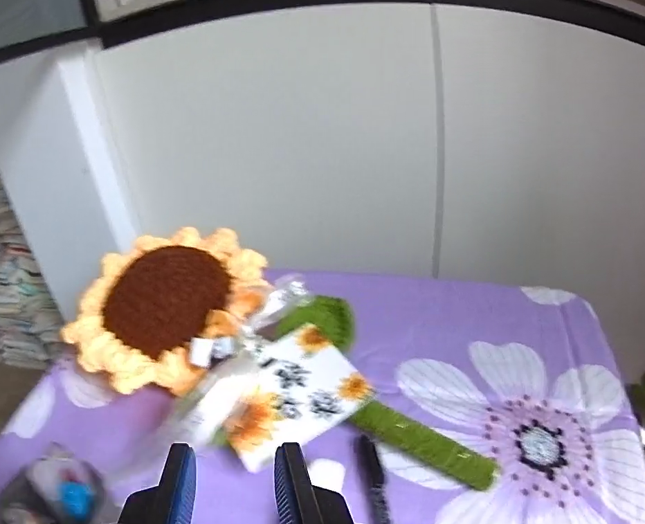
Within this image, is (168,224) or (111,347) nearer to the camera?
(111,347)

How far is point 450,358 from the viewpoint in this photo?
14.66 inches

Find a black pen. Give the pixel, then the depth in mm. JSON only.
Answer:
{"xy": [374, 484], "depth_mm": 262}

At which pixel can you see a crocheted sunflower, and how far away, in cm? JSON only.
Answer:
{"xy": [169, 308], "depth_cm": 35.1}

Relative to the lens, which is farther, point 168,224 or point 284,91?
point 168,224

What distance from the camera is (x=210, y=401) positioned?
0.911 ft

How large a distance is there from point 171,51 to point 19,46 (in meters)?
0.228

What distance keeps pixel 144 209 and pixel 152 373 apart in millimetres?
474

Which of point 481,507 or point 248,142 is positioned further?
point 248,142

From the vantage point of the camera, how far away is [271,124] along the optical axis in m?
0.620

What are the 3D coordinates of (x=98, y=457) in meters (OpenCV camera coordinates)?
(-0.180, 0.157, 0.286)

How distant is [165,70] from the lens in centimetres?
58.6

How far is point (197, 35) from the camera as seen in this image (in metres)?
0.553

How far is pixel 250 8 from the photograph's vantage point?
54.0 cm

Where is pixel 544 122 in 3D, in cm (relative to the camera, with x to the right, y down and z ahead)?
(33.2, -21.7, 54.9)

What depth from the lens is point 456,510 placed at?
247mm

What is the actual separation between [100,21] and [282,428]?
2.196 feet

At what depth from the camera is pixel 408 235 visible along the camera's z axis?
68.5 cm
